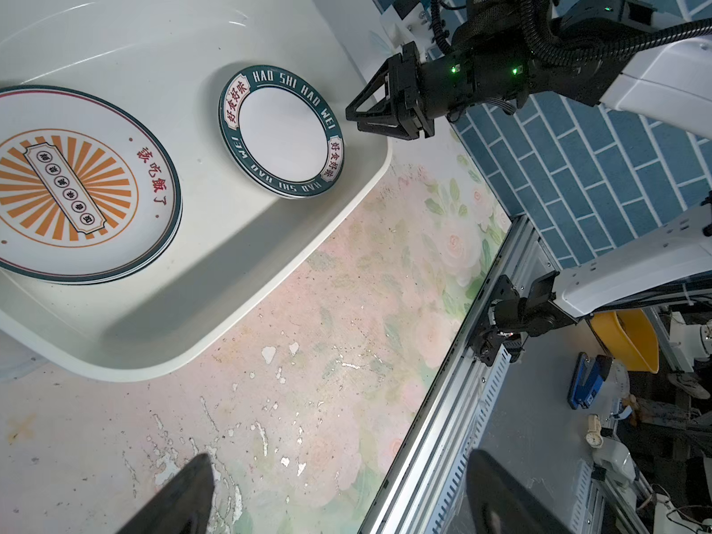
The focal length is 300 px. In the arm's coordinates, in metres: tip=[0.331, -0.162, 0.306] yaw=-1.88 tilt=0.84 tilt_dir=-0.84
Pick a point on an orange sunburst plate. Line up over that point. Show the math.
Orange sunburst plate: pixel (52, 183)
Going straight down, the gripper lands at: (209, 396)
Error right in the image ~ -0.158 m
Error up in the image ~ 0.190 m
Image right, in the arm's axes = (cos(yaw), sin(yaw)) = (cos(-1.88), sin(-1.88)) = (-0.304, -0.953)
Image up, in the arm's axes = (-sin(yaw), cos(yaw)) = (0.953, -0.304)
Move = error right * image right + error up * image up = -0.158 * (-0.304, -0.953) + 0.190 * (0.953, -0.304) = (0.229, 0.093) m
Goal = tip + move = (0.331, -0.162) + (0.229, 0.093) = (0.560, -0.069) m
Distance to move = sqrt(0.229**2 + 0.093**2) = 0.247 m
Lined up before moving (within 0.02 m)? 0.247 >= 0.02, so no
